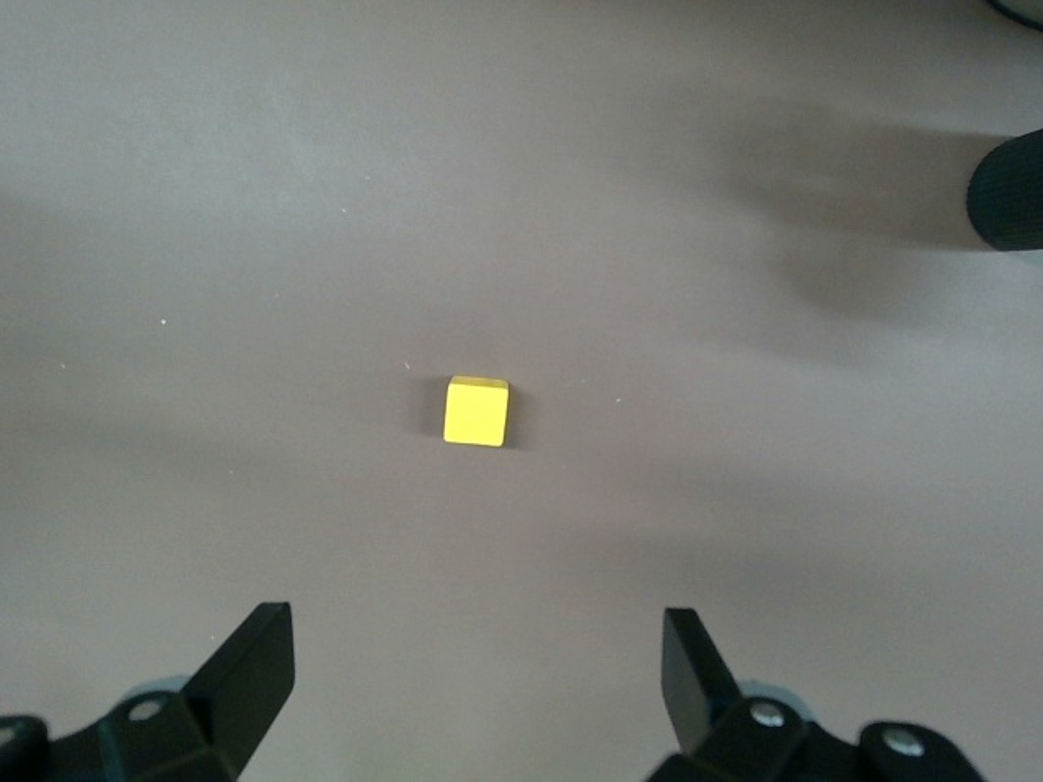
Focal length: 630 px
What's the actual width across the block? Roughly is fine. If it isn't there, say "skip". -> 5 cm
